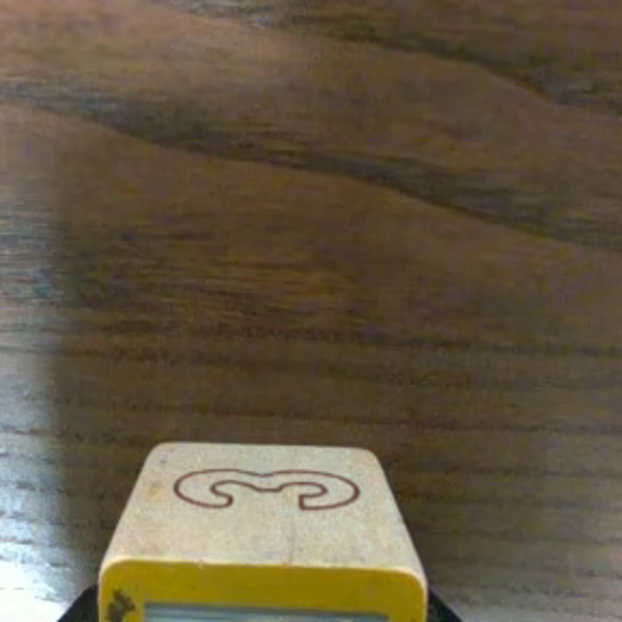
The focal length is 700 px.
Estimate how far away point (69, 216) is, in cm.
8.4
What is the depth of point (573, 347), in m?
0.085
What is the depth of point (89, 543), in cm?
9.6
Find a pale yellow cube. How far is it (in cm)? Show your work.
Location: (261, 569)
Opposite edges: (100, 609), (425, 609)
Apparent size = 425 - 100 = 325 px
Physical size ~ 3.3 cm
Distance from the camera = focal length * physical size / apparent size = 700 * 3.3 / 325 = 7.1 cm
